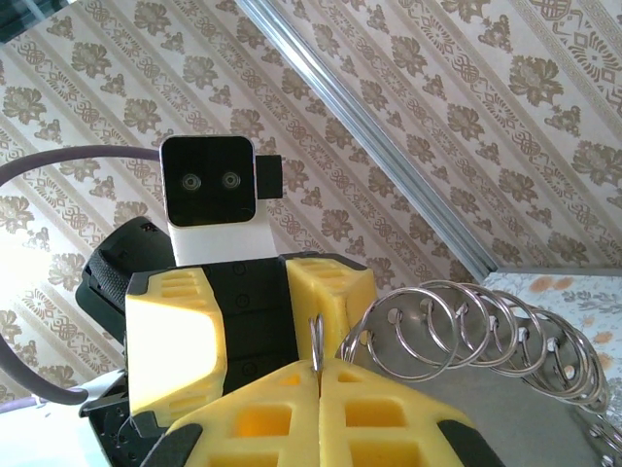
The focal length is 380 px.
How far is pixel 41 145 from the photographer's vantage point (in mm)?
673

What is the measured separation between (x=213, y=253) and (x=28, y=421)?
0.220 metres

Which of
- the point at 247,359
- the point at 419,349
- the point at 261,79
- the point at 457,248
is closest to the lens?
the point at 419,349

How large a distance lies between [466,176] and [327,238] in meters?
0.290

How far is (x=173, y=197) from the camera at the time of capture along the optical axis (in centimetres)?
17.3

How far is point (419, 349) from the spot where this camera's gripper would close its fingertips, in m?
0.046

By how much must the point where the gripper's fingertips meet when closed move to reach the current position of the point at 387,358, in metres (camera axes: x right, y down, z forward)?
(0.022, 0.005, 0.029)

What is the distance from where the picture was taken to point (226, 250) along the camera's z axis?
185 millimetres

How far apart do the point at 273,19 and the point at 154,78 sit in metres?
0.264

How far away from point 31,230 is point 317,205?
20.52 inches

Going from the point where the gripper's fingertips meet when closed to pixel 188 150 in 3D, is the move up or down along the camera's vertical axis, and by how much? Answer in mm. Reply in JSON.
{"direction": "up", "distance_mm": 73}

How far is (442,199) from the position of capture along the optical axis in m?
0.803

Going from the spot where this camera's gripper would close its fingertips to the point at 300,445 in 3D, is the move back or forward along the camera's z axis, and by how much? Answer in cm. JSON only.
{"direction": "back", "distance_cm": 3.6}

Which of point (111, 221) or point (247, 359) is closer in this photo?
point (247, 359)

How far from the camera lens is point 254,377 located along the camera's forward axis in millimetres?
167

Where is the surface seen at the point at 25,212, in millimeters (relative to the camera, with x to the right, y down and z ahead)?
(-508, -36, 661)

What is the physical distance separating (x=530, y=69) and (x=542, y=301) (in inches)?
13.88

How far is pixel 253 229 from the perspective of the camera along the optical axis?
7.46 inches

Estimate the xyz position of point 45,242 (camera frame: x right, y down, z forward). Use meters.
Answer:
(-0.476, 0.017, 0.666)

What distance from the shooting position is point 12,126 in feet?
2.178

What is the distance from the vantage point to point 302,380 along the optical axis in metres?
0.079

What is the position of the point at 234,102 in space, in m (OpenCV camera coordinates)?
(-0.159, -0.261, 0.759)

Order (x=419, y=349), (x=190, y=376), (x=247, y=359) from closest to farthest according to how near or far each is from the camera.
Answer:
(x=190, y=376)
(x=419, y=349)
(x=247, y=359)

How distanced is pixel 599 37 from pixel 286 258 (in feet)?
1.373

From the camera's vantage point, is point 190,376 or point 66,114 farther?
point 66,114

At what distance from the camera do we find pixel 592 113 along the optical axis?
1.431ft

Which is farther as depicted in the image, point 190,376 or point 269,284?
point 269,284
